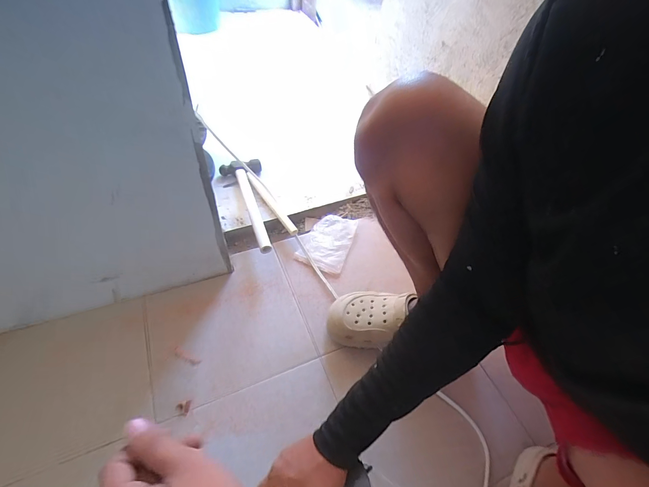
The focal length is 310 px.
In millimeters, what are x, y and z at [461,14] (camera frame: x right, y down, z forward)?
(299, -500, 685)

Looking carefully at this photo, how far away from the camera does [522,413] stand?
55.1cm

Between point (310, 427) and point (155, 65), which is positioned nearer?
point (155, 65)

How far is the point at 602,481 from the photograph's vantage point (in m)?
0.314

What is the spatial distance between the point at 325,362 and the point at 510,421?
33.7cm

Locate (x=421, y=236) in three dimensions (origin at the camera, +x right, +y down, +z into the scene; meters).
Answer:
(0.122, -0.009, 0.394)

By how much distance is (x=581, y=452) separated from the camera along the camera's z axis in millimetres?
347

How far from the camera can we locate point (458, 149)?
322 mm

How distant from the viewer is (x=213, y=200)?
0.529 metres

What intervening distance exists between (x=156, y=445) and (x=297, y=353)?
0.378m

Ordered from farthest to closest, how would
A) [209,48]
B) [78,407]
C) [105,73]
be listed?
[209,48]
[78,407]
[105,73]

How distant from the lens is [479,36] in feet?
2.167

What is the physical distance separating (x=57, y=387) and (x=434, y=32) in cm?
104.3

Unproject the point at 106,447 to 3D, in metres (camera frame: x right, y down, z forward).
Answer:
(-0.336, 0.315, 0.485)

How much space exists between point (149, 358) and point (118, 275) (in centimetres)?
15.9

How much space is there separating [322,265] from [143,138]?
423 millimetres

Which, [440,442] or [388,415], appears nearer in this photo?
[388,415]

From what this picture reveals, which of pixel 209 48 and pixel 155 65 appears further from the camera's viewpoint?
pixel 209 48

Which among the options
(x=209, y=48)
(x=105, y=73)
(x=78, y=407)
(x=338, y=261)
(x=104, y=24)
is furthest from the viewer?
(x=209, y=48)

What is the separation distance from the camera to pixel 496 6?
0.599 metres

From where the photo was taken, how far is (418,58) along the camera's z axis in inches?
30.94

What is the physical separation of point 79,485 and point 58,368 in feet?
0.601

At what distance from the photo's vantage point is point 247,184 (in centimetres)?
78.3
